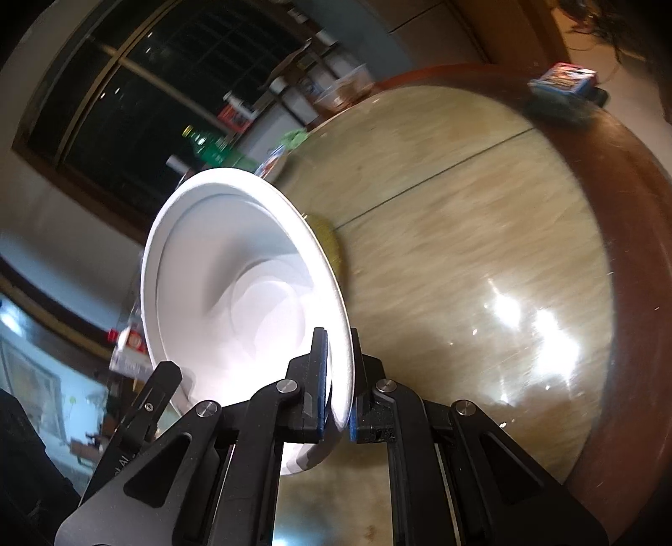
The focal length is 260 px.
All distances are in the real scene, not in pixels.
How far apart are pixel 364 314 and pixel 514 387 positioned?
0.14 m

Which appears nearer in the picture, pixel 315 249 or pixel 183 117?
pixel 315 249

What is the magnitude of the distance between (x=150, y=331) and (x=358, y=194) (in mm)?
287

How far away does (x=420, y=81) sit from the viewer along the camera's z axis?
1.264 feet

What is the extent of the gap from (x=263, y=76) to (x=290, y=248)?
5.992 ft

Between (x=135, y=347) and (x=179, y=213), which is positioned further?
(x=135, y=347)

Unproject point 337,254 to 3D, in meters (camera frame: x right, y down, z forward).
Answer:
(0.004, -0.021, 0.274)

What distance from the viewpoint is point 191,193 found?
0.369 feet

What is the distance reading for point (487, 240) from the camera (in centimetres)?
17.5

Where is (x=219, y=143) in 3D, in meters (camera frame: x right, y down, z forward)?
(-0.371, -0.430, 0.716)

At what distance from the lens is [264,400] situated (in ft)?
0.23

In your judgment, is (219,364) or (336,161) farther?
(336,161)

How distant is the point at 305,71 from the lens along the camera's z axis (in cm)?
103.0

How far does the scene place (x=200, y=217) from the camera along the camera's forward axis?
13.2cm

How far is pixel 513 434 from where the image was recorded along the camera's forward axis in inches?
3.99

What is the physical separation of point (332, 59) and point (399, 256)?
1739mm

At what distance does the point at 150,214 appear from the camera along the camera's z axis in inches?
55.43

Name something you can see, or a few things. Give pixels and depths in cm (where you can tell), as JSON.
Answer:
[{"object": "bowl", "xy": [235, 286], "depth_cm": 16.1}, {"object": "small box", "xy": [563, 84]}, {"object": "table", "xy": [462, 252], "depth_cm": 18.8}]
